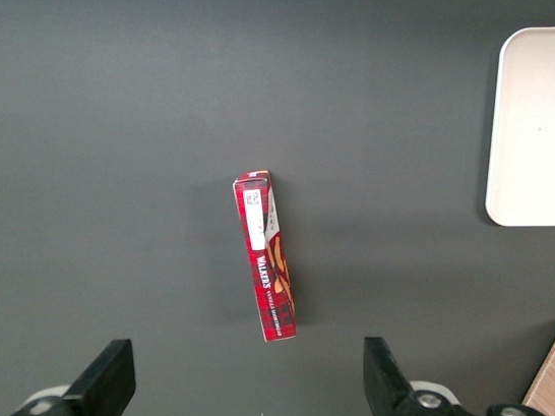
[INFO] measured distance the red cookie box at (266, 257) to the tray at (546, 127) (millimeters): 426
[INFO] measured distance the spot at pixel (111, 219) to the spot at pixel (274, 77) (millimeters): 317
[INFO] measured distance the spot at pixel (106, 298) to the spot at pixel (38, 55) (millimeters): 366
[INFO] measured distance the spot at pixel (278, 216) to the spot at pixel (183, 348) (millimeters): 265
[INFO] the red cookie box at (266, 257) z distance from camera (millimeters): 483
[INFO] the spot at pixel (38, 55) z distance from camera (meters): 0.544
